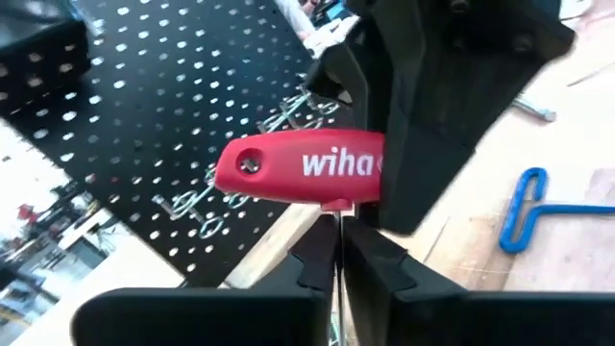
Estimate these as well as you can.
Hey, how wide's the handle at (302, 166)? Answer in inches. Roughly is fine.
1

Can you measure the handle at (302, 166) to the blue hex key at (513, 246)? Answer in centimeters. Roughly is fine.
17

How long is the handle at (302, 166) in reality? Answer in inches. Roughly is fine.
2

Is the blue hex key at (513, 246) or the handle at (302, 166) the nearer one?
handle

